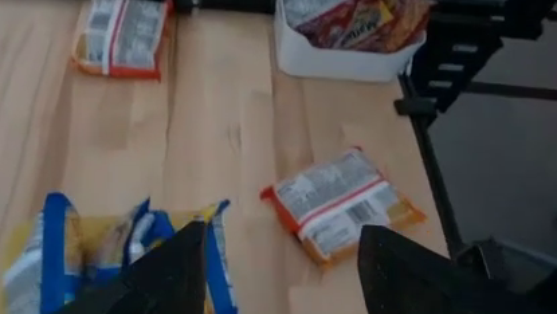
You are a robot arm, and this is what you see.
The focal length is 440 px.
Seen from the camera, the white tray at (x=289, y=48) lies at a depth of 0.596 m.
When point (x=556, y=105) and point (x=353, y=133) are compared by camera distance, the farther is point (x=556, y=105).
The range from the camera to point (x=121, y=125) is 0.527 m.
Looking through the camera, point (x=89, y=57) is about 0.547 m away.
The distance from the camera to point (x=110, y=90) is 0.555 m.
In the comparison between point (x=218, y=65) and point (x=121, y=252), the closer to the camera is point (x=121, y=252).
